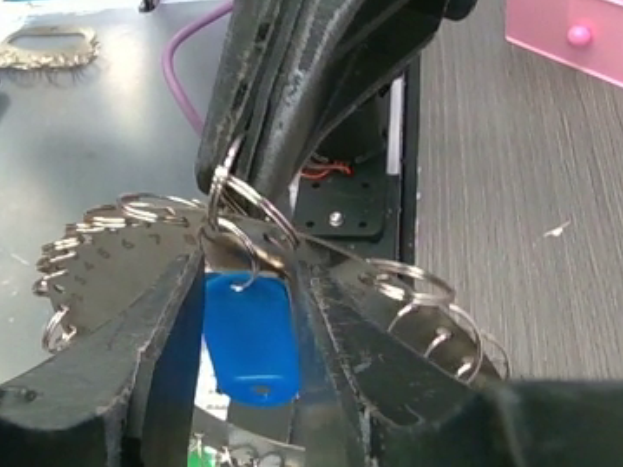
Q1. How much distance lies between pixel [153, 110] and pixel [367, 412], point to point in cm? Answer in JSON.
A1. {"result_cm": 62.3}

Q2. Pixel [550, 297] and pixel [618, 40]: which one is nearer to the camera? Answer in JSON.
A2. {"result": "pixel [550, 297]"}

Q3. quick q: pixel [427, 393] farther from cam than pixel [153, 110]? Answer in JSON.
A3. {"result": false}

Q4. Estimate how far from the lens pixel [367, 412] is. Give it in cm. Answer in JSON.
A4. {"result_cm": 6.9}

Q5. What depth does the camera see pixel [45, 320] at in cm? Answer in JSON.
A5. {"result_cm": 51.2}

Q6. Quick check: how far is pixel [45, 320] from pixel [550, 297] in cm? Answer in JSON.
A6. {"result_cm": 36.7}

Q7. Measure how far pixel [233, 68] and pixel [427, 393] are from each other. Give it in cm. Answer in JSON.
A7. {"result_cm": 8.7}

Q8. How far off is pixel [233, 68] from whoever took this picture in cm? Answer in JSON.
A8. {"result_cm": 14.1}

